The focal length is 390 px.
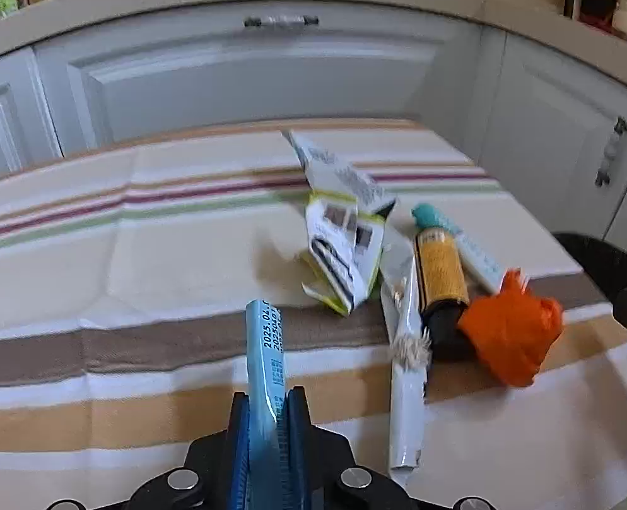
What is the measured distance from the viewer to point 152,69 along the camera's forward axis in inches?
20.47

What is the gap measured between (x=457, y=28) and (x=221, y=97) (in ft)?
1.520

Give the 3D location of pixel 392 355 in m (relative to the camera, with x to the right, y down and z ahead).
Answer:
(0.032, 0.039, 0.147)

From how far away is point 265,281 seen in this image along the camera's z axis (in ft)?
0.623

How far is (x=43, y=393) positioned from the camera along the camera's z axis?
128 millimetres

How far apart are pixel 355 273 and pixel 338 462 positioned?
102 millimetres

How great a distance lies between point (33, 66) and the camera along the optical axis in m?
0.426

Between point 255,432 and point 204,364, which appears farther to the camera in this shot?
point 204,364

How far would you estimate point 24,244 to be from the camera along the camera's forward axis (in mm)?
207

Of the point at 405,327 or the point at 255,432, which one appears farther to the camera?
the point at 405,327

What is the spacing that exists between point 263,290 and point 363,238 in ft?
0.176

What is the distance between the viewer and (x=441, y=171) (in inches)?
11.87

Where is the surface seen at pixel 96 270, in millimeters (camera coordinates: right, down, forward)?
(-118, 6, 189)

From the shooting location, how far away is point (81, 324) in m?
0.160

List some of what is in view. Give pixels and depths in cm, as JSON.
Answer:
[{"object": "striped tablecloth", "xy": [11, 289], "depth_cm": 17.4}, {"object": "light blue wrapper", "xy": [264, 352], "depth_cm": 11.7}, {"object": "long white wrapper", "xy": [406, 390], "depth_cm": 13.5}, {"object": "orange plastic bag", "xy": [512, 333], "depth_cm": 12.9}]

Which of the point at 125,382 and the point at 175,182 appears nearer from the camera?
the point at 125,382

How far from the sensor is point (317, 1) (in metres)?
0.526

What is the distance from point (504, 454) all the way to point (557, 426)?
1.32 inches
